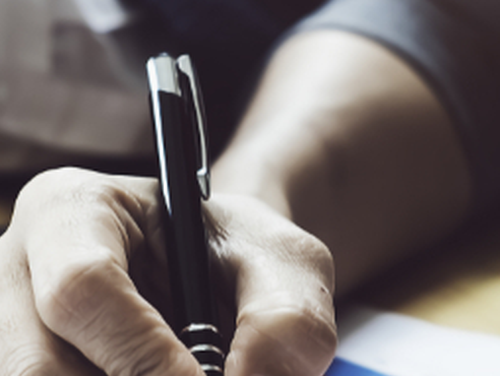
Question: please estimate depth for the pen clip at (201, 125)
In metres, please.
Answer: 0.35

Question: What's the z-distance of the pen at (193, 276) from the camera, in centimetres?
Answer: 30

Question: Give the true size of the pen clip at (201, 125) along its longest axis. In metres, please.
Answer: 0.04

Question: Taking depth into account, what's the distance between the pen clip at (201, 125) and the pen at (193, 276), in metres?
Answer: 0.06

